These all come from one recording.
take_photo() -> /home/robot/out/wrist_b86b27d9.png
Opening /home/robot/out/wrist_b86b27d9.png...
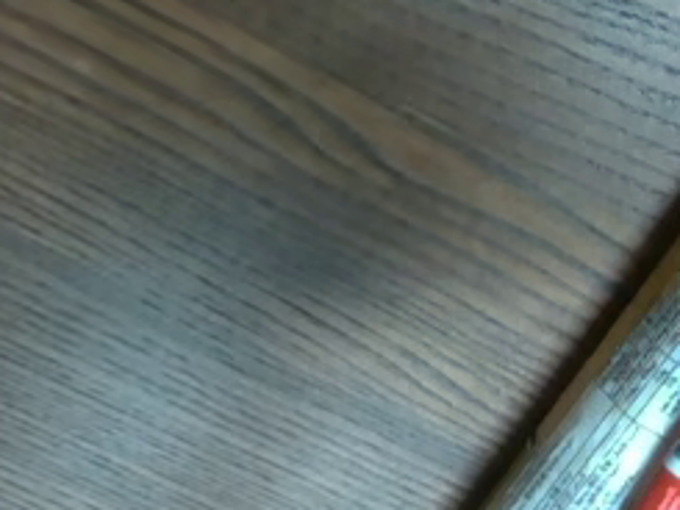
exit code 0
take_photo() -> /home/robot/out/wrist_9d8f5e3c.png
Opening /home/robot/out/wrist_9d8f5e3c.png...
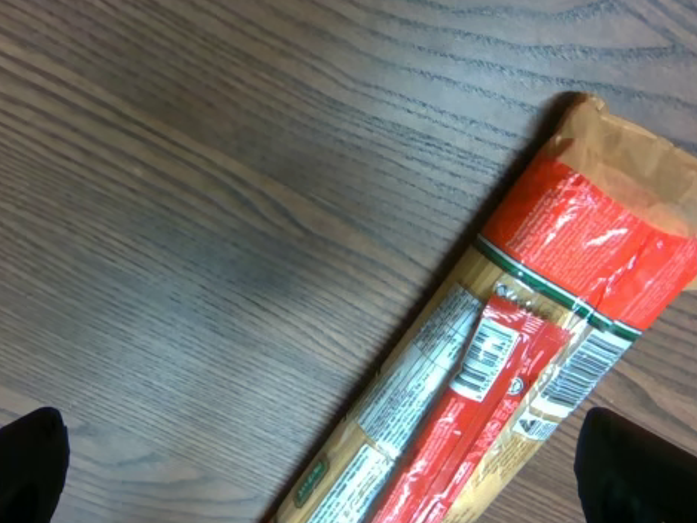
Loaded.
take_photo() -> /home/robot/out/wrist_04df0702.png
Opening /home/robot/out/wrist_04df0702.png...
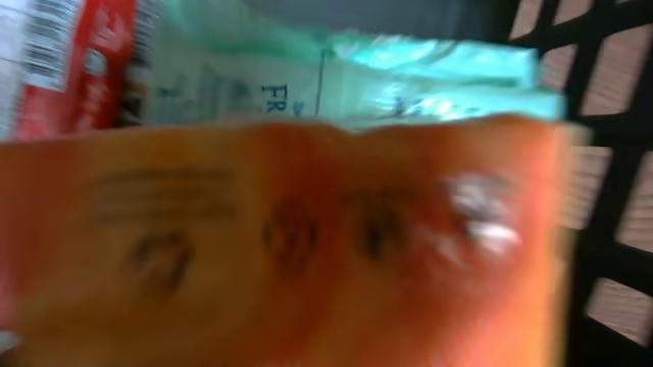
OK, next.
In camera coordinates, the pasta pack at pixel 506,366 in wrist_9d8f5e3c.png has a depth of 8 in.
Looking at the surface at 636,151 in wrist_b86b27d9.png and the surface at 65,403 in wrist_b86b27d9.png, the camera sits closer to the surface at 636,151 in wrist_b86b27d9.png.
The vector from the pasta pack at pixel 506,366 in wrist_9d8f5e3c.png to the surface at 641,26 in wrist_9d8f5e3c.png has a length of 6 in.
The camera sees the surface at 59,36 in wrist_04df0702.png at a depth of 4 in.
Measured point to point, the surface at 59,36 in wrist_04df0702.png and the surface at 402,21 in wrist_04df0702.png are 5 in apart.
